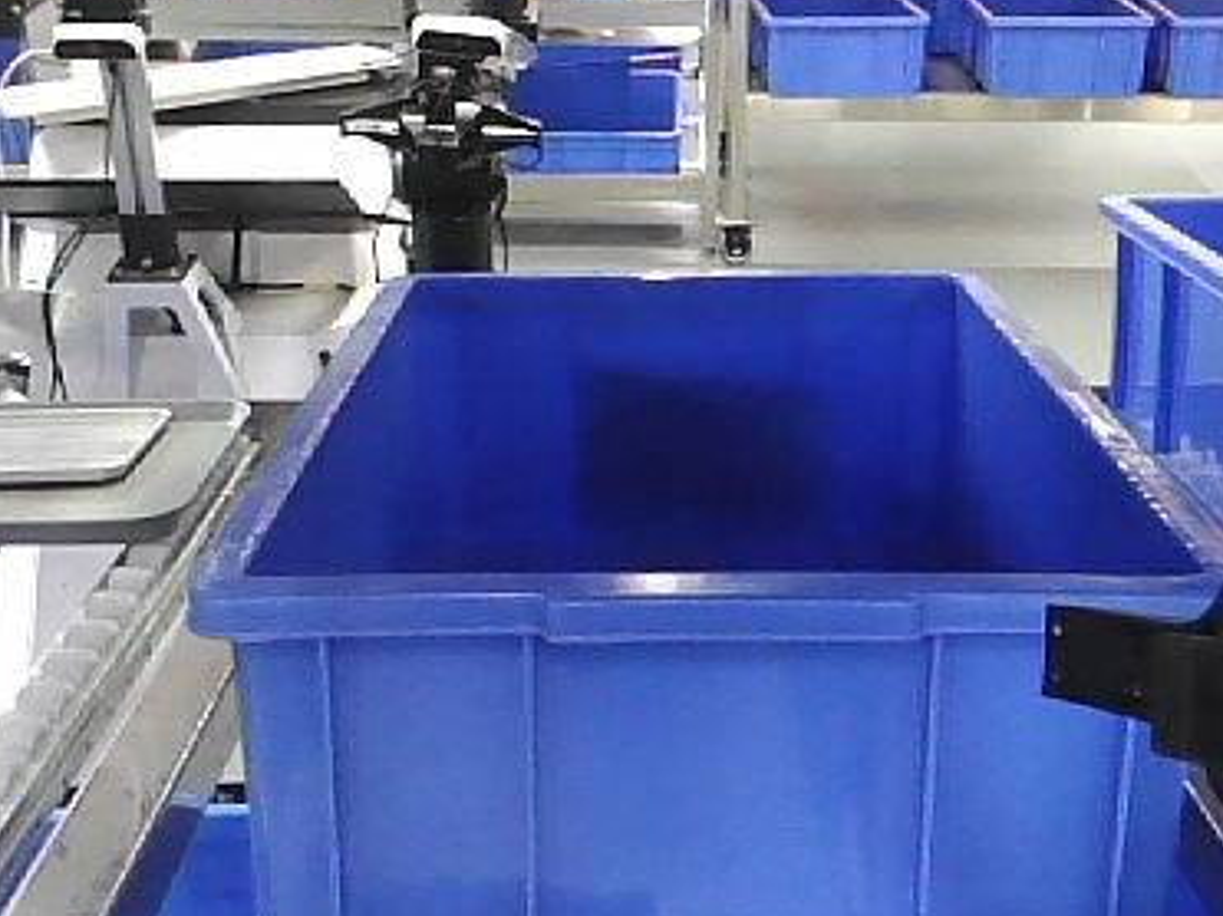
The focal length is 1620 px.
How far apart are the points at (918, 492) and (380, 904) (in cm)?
50.9
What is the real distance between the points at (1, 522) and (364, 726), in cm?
60.7
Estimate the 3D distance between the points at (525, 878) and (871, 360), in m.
0.481
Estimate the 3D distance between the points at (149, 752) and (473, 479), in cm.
30.8
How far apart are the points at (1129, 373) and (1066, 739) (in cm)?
67.0
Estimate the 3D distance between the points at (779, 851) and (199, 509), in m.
0.633
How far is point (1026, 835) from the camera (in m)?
0.568
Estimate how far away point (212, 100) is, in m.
1.786
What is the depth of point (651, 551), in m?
0.994
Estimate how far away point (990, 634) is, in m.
0.530
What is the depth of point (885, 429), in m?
0.988
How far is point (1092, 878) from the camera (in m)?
0.575
